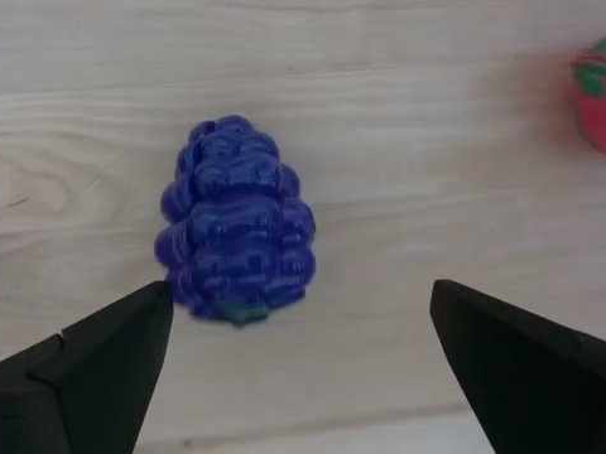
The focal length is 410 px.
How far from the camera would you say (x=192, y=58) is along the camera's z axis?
0.134 m

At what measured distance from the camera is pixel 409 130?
15.3cm

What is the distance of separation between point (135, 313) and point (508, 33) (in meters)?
0.154

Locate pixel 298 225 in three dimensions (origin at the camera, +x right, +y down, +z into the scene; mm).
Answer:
(-1, 0, 116)

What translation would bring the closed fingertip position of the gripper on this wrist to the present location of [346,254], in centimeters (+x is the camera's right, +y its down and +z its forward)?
(1.6, -1.0, 4.9)

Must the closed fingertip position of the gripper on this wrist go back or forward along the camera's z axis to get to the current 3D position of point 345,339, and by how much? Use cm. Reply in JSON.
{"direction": "forward", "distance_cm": 5.8}

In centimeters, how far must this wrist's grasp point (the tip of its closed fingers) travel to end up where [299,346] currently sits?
6.2

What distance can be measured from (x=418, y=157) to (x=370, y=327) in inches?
2.74

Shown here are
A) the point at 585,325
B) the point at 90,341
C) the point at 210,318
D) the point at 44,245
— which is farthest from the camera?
the point at 585,325

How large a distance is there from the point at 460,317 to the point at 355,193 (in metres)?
0.069

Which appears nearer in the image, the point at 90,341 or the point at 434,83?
the point at 90,341

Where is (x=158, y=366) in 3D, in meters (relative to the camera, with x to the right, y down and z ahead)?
(-0.034, 0.033, 0.093)

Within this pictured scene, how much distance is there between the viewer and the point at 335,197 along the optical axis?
153mm

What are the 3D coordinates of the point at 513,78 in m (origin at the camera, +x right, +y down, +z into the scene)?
(0.076, -0.054, 0.155)

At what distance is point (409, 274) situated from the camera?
0.166 metres

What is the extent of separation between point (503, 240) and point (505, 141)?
0.039 meters

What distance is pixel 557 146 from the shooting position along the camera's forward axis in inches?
6.47

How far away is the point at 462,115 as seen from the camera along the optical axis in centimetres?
15.5

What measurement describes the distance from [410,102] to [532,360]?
0.101 metres

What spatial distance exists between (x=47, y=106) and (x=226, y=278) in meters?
0.087

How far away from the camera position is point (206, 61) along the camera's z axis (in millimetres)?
135

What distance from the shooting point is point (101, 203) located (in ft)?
0.456

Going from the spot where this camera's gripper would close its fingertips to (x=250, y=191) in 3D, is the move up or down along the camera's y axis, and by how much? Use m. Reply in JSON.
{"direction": "up", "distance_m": 0.030}

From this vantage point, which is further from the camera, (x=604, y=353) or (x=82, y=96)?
(x=82, y=96)

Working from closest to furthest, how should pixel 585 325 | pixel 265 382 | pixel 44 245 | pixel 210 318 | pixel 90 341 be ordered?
pixel 90 341
pixel 210 318
pixel 44 245
pixel 265 382
pixel 585 325

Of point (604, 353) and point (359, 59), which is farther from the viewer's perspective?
point (359, 59)

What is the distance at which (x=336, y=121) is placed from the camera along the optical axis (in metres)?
0.147
